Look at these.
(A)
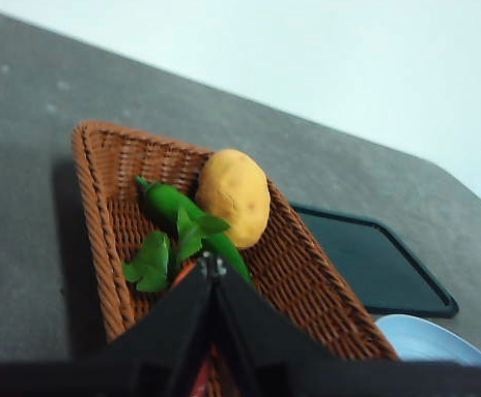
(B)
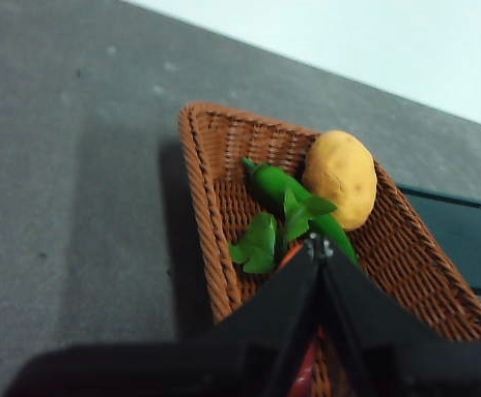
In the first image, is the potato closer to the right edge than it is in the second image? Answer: No
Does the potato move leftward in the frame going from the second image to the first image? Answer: Yes
